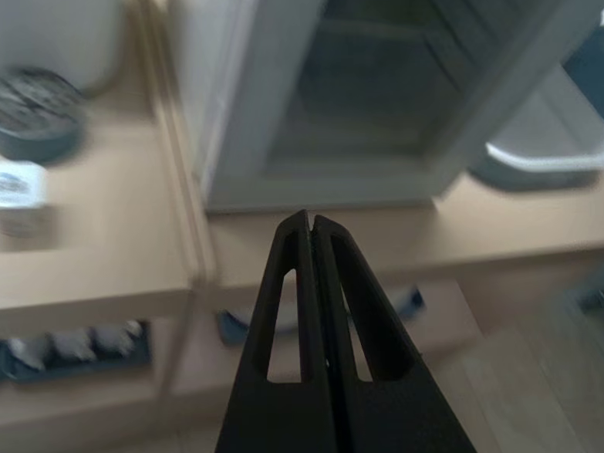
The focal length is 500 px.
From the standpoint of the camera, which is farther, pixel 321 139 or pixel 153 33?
pixel 153 33

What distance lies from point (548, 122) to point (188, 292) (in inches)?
31.91

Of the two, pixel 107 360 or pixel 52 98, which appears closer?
pixel 52 98

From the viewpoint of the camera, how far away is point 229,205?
2.096 feet

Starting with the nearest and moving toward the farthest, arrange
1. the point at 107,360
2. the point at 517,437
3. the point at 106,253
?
the point at 106,253
the point at 107,360
the point at 517,437

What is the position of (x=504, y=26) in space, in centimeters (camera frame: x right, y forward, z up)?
(21.0, 55.0, 20.8)

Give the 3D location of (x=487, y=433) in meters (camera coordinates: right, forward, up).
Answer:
(0.598, 1.631, -0.669)

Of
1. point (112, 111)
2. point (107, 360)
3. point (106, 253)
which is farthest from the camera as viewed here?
point (107, 360)

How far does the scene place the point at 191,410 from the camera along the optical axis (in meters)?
1.115

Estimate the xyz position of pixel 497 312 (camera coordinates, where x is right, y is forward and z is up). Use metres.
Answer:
(0.485, 1.275, -0.214)

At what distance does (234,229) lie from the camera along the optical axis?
64.8 centimetres

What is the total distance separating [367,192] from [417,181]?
0.244 ft

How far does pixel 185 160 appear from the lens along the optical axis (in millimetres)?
656

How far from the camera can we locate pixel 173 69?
0.754 metres

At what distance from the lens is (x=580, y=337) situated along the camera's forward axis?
6.473ft

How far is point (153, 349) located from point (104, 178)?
0.397 meters

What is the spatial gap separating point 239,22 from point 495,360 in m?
1.666

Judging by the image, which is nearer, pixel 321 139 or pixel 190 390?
pixel 321 139

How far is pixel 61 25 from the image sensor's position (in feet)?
1.950

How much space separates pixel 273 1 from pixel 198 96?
24.0 cm

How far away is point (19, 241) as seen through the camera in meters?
0.544

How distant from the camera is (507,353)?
5.981 ft

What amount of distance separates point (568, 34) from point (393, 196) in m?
0.284
